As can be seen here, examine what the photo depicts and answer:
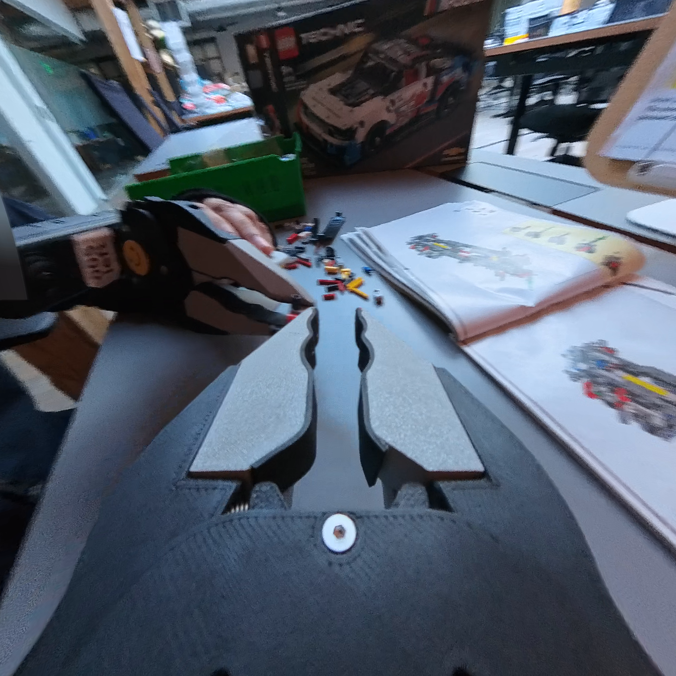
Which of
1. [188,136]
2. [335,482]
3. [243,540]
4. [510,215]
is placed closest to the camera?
[243,540]

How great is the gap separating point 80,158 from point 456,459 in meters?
5.887

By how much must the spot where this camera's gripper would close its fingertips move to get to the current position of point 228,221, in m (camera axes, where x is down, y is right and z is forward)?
(-0.072, -0.081, 0.058)

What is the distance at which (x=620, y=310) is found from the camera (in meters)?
0.233

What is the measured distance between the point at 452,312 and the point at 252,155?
1.916 ft

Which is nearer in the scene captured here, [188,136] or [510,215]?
[510,215]

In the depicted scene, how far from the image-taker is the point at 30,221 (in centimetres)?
31.6

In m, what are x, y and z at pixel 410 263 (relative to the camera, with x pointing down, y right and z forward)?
(-0.084, 0.082, 0.321)

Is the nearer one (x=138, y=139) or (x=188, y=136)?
(x=138, y=139)

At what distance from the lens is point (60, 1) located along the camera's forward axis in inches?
170.30

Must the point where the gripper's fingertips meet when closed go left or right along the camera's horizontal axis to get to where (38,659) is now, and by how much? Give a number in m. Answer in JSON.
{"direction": "left", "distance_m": 0.042}

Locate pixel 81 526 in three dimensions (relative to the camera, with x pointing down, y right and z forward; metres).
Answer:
(0.118, -0.160, 0.178)

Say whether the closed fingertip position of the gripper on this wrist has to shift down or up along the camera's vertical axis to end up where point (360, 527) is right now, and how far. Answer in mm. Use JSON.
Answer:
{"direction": "down", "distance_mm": 48}

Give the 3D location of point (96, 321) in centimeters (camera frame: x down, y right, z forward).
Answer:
(-5.4, -78.1, 91.8)

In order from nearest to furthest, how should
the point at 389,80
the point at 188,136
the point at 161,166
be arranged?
the point at 389,80 → the point at 161,166 → the point at 188,136

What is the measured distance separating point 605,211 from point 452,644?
0.508 meters

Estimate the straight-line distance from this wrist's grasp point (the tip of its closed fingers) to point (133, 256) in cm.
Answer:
16.9

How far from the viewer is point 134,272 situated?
0.719 feet

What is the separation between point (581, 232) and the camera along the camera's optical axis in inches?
11.42

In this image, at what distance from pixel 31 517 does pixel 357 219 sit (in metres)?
0.508

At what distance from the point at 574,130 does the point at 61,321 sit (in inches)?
104.67

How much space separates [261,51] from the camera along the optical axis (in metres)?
0.541

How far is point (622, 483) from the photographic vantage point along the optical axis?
14.8cm

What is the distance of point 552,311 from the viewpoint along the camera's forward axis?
0.244m

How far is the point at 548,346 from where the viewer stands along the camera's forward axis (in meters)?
0.220

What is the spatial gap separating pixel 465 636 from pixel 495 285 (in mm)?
276

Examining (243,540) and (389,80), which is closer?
(243,540)
